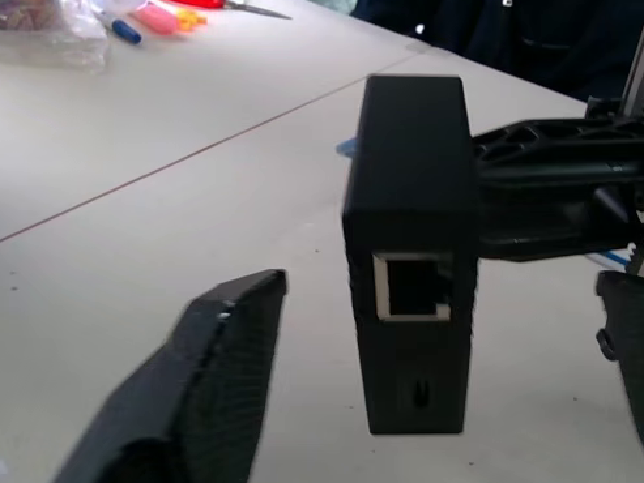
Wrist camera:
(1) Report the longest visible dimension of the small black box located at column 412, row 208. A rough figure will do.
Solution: Approximately 8 cm
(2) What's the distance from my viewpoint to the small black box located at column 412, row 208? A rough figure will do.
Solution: Approximately 8 cm
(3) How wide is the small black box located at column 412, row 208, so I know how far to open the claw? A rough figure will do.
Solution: Approximately 2 cm
